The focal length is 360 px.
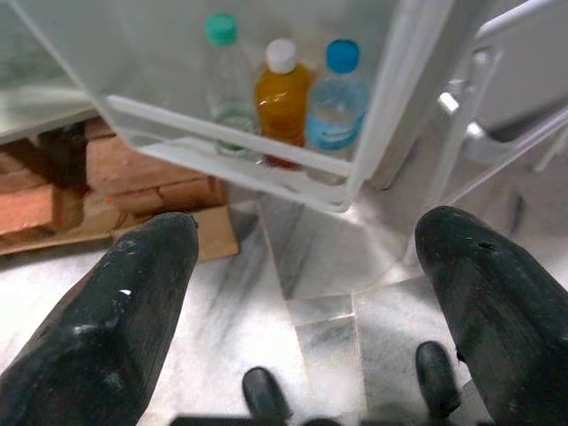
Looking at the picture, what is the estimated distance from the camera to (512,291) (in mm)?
64

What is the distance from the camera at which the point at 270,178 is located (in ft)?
1.572

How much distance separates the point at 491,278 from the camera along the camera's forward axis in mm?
68

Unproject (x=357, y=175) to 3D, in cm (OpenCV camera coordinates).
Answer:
(7.7, -4.0, 39.6)

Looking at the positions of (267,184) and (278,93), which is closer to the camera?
(278,93)

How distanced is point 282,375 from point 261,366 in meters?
0.044

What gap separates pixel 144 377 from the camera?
67 millimetres

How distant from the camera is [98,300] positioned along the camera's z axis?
0.195 ft

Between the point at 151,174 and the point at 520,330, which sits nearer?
the point at 520,330

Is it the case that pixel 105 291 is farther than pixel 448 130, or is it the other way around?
pixel 448 130

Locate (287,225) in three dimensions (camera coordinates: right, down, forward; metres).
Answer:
(0.003, 0.030, 0.786)

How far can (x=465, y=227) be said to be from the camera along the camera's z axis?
3.22 inches

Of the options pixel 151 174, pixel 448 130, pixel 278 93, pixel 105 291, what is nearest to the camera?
pixel 105 291

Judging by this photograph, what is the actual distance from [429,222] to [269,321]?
2.166 ft

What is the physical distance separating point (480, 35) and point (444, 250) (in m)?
0.293

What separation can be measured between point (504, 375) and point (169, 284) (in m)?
0.067

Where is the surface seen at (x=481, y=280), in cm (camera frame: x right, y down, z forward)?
(3.8, 1.4, 7.1)

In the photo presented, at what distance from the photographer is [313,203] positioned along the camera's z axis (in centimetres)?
47.1

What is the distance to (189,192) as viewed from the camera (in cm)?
70.2

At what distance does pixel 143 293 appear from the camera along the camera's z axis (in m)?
0.064

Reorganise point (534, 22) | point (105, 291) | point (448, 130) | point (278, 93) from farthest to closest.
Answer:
point (448, 130) > point (278, 93) > point (534, 22) > point (105, 291)

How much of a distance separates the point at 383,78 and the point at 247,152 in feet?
0.772
